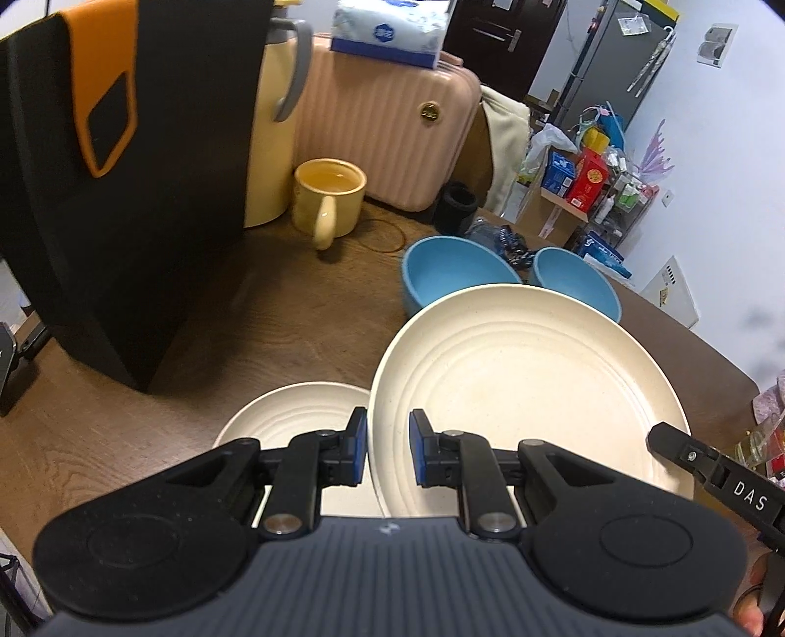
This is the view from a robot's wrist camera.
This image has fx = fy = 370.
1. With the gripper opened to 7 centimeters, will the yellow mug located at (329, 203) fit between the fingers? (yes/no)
no
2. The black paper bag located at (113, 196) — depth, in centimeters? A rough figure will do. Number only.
18
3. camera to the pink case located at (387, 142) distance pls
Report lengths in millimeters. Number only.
470
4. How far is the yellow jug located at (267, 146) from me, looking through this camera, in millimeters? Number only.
378
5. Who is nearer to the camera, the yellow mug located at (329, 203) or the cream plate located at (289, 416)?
cream plate
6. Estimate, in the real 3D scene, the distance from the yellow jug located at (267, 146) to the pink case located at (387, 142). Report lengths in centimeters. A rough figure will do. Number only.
17
